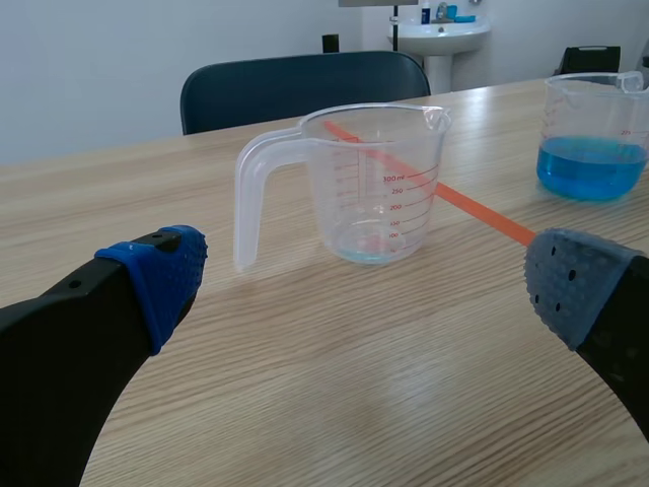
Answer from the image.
<question>Range to the surface at x=278, y=372? In cm, please. A rough figure will do. Answer in a sentence.</question>
<answer>The surface at x=278, y=372 is at a depth of 19 centimeters.</answer>
<question>Looking at this photo, what's the depth of the surface at x=455, y=354? In cm, please. A rough figure will do. Answer in a sentence.</question>
<answer>From the viewpoint of this photo, the surface at x=455, y=354 is 20 centimeters away.</answer>
<question>the camera and the surface at x=601, y=412 less than 7 centimeters apart? Yes or no?</question>
<answer>no</answer>
<question>Between the surface at x=167, y=445 and the surface at x=577, y=62, what's closest to the camera? Answer in a sentence.</question>
<answer>Comparing the surface at x=167, y=445 with the surface at x=577, y=62, the nearer to the camera is the surface at x=167, y=445.</answer>
<question>How far away from the viewer does the surface at x=22, y=321 sit? In cm, please. A rough figure will do. Answer in a sentence.</question>
<answer>Relative to the camera, the surface at x=22, y=321 sits at a depth of 6 centimeters.</answer>
<question>please estimate depth for the surface at x=154, y=456
In cm, please. A rough figure will do. Answer in a sentence.</question>
<answer>The range from the camera to the surface at x=154, y=456 is 16 centimeters.</answer>
<question>Please give distance of the surface at x=278, y=372 from the surface at x=455, y=354. In cm, please. A rough figure will do. Answer in a sentence.</question>
<answer>Between the surface at x=278, y=372 and the surface at x=455, y=354, the distance is 9 centimeters.</answer>
